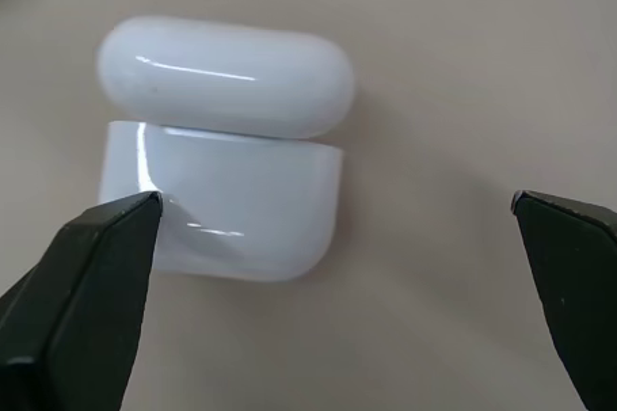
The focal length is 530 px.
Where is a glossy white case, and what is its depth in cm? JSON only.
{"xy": [250, 201], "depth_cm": 10.6}
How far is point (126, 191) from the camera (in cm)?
10.7
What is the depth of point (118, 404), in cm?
7.7
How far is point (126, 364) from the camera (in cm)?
8.1
